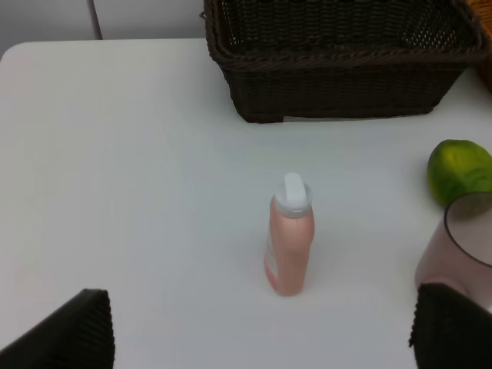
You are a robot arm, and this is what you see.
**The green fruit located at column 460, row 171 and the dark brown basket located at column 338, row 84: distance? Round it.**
approx. 6 inches

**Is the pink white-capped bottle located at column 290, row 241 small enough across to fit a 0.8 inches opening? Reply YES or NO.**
NO

